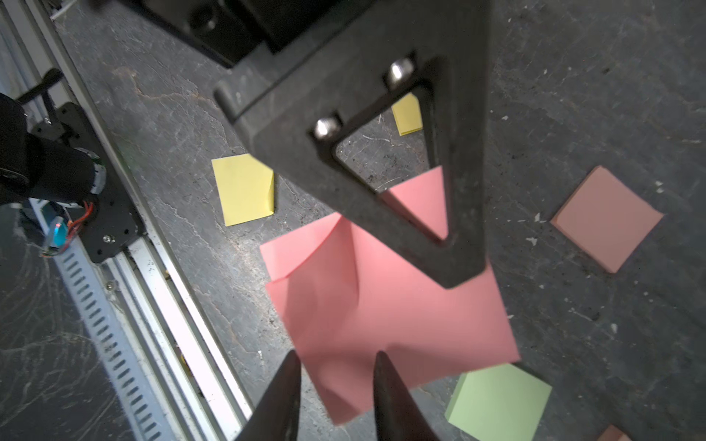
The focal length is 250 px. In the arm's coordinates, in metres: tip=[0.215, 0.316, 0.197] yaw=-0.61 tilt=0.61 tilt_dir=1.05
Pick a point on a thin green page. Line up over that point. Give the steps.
Thin green page: at (498, 400)
Spot straight below the gripper: (341, 362)
Offset right in the picture ≈ 0.151 m
Offset up in the picture ≈ -0.094 m
Picture right, in the arm's axes = (cos(yaw), sin(yaw)) = (cos(-0.61), sin(-0.61)) = (0.820, -0.573)
Picture up, in the arm's axes = (-sin(yaw), cos(yaw)) = (0.573, 0.820)
Move = offset right × picture right + offset up × picture up = 0.151 × (0.820, -0.573) + (-0.094) × (0.573, 0.820) = (0.070, -0.164) m
New position = tip + move = (0.215, 0.316) + (0.070, -0.164) = (0.285, 0.152) m
Length of the move = √(0.070² + (-0.164)²) = 0.178 m
Lined up to begin with (within 0.02 m)? 0.178 ≥ 0.02, so no
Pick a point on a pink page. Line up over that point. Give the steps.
Pink page: at (356, 304)
Spot straight below the gripper: (341, 362)
Offset right in the picture ≈ 0.006 m
Offset up in the picture ≈ 0.020 m
Picture right, in the arm's axes = (cos(yaw), sin(yaw)) = (cos(-0.61), sin(-0.61)) = (0.820, -0.573)
Picture up, in the arm's axes = (-sin(yaw), cos(yaw)) = (0.573, 0.820)
Move = offset right × picture right + offset up × picture up = 0.006 × (0.820, -0.573) + 0.020 × (0.573, 0.820) = (0.016, 0.013) m
New position = tip + move = (0.215, 0.316) + (0.016, 0.013) = (0.231, 0.329) m
Length of the move = √(0.016² + 0.013²) = 0.021 m
Lined up to begin with (within 0.02 m)? 0.021 ≥ 0.02, so no
